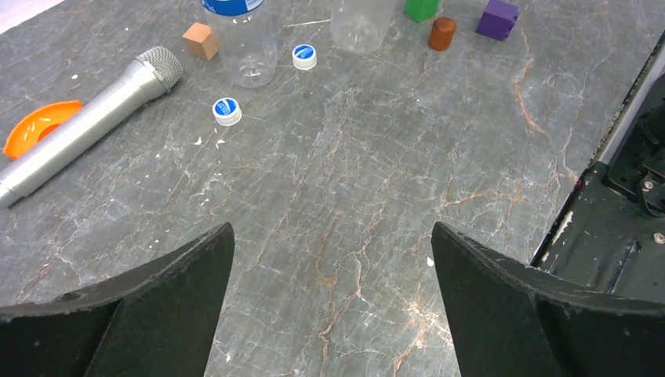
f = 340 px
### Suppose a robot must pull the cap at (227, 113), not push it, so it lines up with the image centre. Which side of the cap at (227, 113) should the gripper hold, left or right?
Right

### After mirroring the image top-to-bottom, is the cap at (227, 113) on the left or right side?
Left

